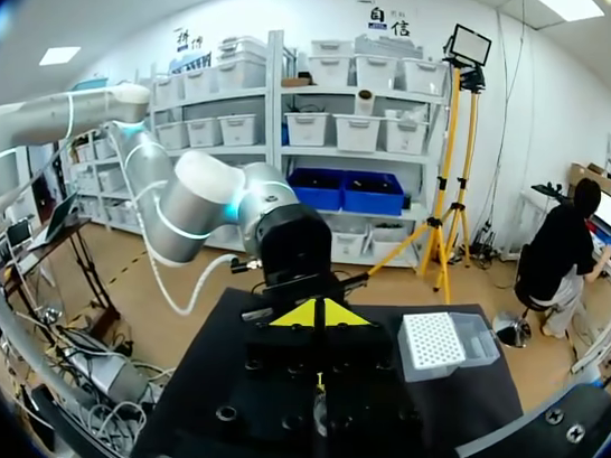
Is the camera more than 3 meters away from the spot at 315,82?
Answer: no
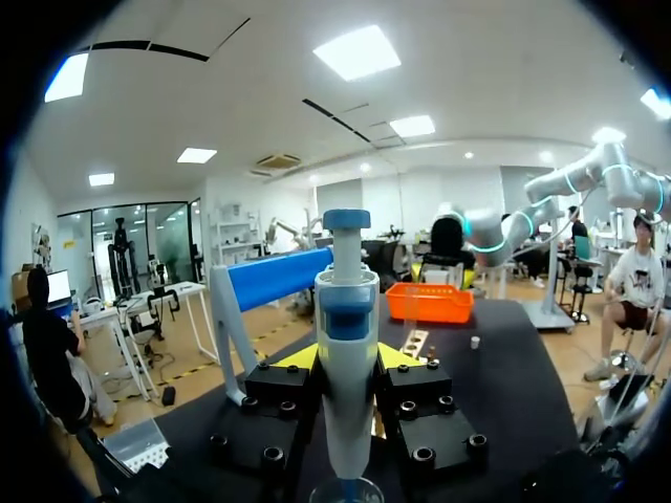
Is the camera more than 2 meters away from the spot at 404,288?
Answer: no
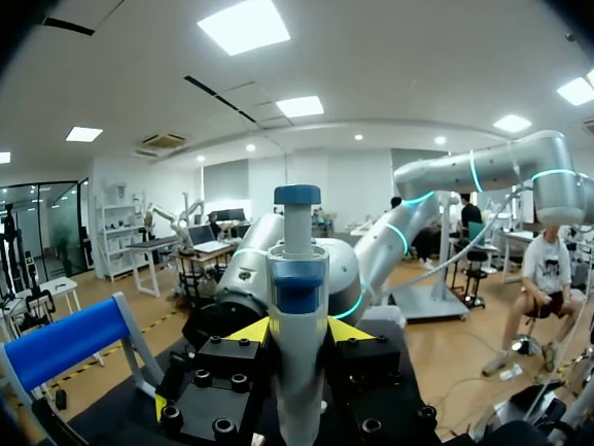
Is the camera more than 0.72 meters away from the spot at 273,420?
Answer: no
